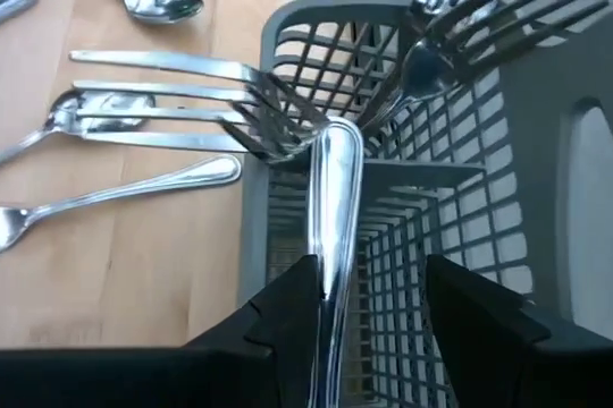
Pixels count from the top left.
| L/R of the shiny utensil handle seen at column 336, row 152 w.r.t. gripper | left |
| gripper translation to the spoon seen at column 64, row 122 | left: 17.5 centimeters / up: 2.5 centimeters / forward: 12.8 centimeters |
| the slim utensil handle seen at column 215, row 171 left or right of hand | left |
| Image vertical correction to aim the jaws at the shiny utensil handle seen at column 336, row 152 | up |
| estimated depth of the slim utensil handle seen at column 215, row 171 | 24.0 centimeters |
